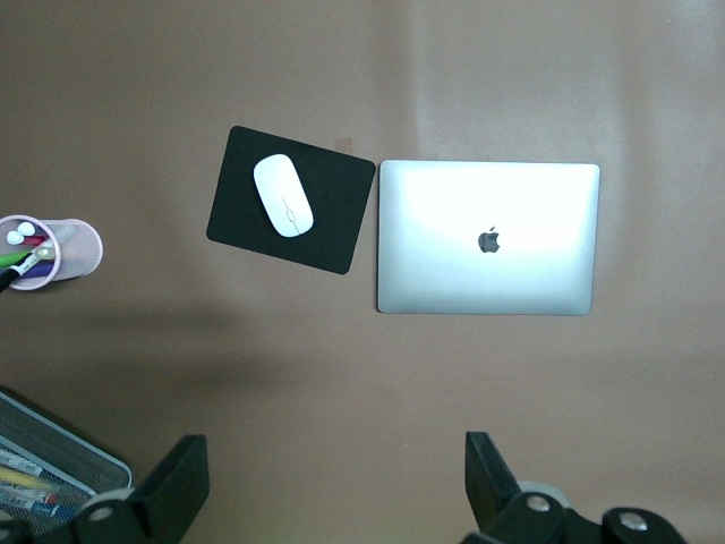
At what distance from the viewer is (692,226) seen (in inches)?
24.08

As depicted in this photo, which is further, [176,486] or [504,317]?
[504,317]

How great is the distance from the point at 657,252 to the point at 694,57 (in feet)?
0.86

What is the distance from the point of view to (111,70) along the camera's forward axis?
0.59 meters

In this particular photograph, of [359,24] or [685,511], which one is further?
[685,511]

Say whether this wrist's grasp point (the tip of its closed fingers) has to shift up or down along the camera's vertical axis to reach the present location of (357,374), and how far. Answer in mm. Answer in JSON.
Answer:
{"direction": "down", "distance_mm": 79}

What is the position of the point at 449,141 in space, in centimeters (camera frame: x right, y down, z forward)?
(11.4, -18.6, 60.1)

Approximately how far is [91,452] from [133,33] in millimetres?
579

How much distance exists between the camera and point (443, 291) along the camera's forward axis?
2.029ft

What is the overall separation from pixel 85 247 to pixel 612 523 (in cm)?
66.3

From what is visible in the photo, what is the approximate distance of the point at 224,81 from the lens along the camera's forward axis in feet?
1.94

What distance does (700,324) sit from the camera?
62.7 centimetres

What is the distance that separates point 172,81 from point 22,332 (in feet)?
1.39

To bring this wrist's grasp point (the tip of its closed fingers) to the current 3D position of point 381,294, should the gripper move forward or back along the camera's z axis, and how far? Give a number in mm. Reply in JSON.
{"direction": "forward", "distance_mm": 455}

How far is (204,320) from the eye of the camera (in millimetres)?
630

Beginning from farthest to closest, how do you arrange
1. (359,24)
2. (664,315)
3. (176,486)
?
(664,315)
(359,24)
(176,486)

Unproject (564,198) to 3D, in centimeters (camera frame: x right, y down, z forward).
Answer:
(27.4, -10.8, 60.3)

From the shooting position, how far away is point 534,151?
60.2 centimetres

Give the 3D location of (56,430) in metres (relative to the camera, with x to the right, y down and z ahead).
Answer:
(-0.432, 0.213, 0.605)

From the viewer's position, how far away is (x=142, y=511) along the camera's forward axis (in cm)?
11.2

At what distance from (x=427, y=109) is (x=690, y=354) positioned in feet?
1.70

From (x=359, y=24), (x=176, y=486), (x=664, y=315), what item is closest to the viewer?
(x=176, y=486)

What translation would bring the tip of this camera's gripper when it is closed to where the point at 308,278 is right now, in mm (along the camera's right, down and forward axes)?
(-71, -60, 458)

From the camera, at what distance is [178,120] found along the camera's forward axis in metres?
0.60

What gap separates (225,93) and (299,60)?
110 millimetres

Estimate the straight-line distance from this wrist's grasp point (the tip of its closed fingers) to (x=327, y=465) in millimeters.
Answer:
538

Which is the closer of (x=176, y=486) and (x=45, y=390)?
(x=176, y=486)
